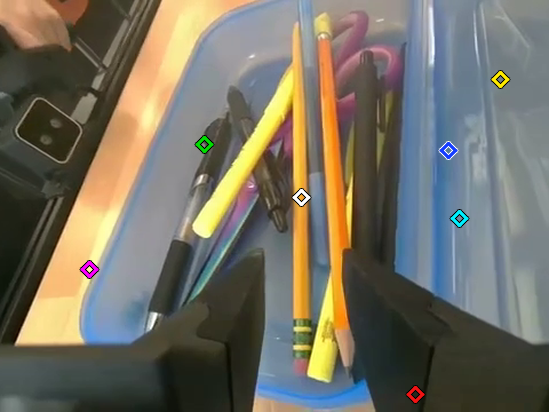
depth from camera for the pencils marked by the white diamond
about 15.6 cm
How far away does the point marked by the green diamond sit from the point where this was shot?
about 24.5 cm
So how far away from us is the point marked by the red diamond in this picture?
about 6.7 cm
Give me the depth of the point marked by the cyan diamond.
about 14.3 cm
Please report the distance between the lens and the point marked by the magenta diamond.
about 24.3 cm
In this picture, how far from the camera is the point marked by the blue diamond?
about 15.7 cm
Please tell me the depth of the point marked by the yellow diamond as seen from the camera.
about 16.7 cm
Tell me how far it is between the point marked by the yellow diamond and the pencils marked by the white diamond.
about 10.7 cm
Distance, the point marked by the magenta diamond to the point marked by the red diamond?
about 22.9 cm
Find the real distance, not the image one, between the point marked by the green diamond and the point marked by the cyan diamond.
about 16.2 cm
